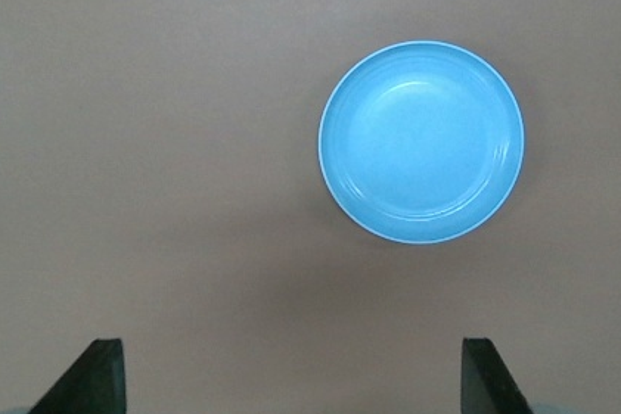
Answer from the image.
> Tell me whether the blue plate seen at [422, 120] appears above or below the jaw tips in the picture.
above
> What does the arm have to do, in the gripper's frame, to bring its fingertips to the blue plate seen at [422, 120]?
10.0 cm right / 4.1 cm up / 40.6 cm forward
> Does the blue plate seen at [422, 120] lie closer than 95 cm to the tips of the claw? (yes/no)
yes
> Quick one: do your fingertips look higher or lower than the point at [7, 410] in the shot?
higher
